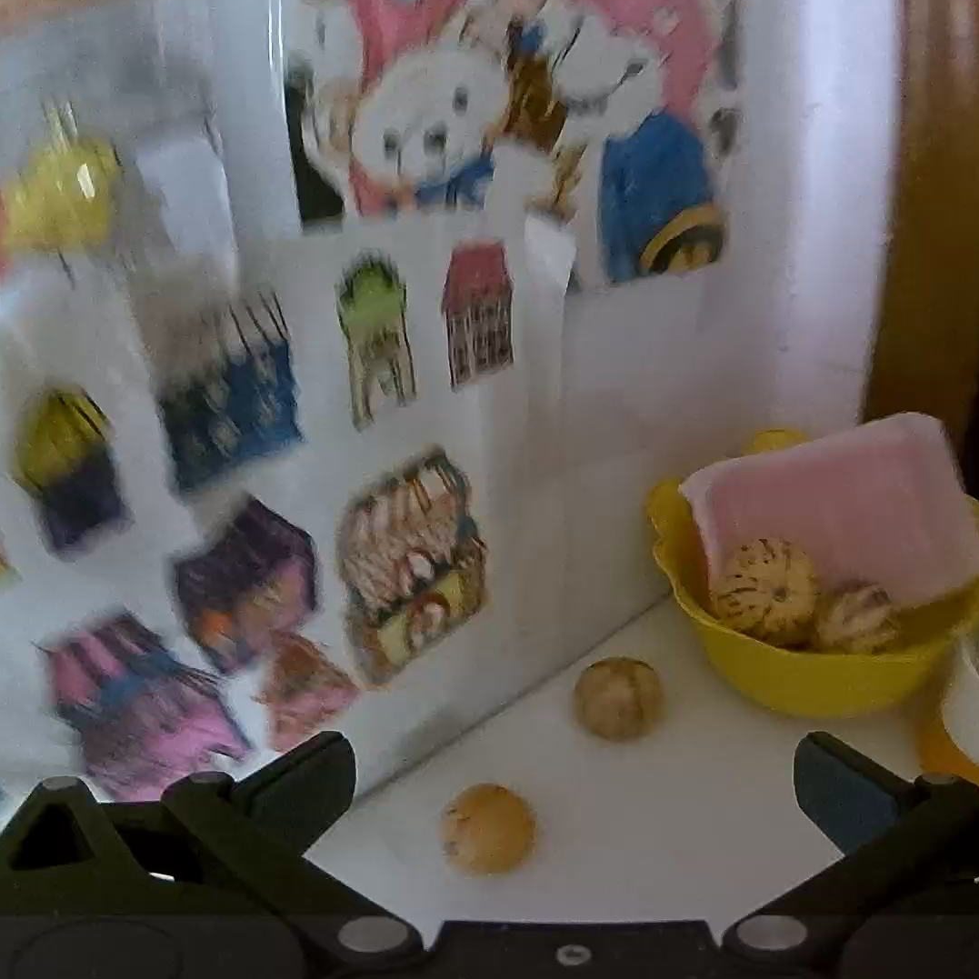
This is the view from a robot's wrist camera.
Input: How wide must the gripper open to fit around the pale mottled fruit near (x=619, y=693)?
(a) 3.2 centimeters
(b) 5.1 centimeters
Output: (b) 5.1 centimeters
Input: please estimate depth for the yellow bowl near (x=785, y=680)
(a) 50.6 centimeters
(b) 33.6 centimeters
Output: (b) 33.6 centimeters
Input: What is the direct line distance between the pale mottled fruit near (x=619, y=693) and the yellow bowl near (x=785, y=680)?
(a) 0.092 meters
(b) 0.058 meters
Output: (a) 0.092 meters
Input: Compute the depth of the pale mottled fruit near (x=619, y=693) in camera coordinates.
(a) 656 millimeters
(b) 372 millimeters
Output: (b) 372 millimeters
